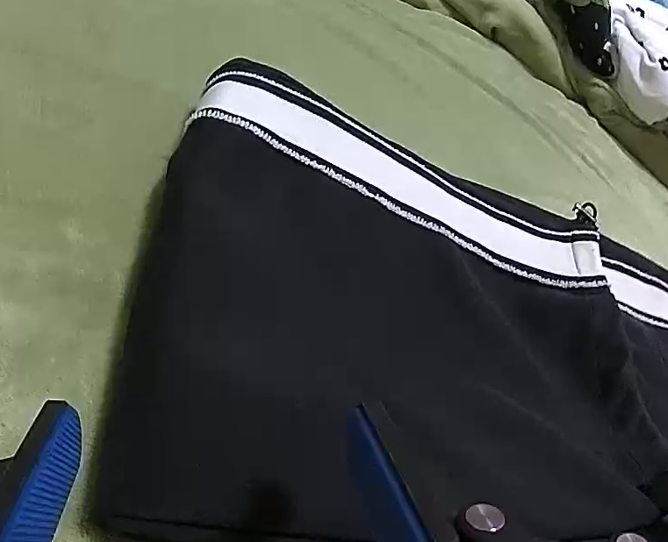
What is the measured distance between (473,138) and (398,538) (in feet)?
1.44

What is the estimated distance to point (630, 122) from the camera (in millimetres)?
806

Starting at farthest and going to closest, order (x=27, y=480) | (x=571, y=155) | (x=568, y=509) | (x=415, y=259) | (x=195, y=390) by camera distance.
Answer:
(x=571, y=155) → (x=415, y=259) → (x=568, y=509) → (x=195, y=390) → (x=27, y=480)

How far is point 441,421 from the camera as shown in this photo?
210 millimetres

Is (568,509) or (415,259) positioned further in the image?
(415,259)

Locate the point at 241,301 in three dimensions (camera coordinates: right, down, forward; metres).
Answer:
(-0.033, 0.011, 0.194)

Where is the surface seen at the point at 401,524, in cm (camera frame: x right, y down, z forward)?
(1.3, 4.2, 8.4)

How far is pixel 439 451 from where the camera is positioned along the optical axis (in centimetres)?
19.8

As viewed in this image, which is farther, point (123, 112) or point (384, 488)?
point (123, 112)

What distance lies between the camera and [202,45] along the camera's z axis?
367 millimetres

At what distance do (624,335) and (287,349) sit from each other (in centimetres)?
21.5

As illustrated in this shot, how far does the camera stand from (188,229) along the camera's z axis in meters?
0.20

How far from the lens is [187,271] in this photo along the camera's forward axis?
19.0cm

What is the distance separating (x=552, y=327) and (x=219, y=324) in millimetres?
200

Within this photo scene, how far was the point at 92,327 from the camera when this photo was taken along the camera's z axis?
0.593ft

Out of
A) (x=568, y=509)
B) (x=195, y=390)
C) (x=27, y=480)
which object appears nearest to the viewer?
(x=27, y=480)

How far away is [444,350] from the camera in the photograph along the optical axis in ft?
0.79

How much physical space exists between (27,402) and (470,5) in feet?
2.65

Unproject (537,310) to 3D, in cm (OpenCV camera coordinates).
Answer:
(11.9, 2.2, 29.8)

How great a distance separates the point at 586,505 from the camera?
212 mm

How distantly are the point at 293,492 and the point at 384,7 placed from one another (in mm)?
644

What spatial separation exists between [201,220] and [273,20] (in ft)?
1.06

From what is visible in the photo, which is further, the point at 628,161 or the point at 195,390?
the point at 628,161
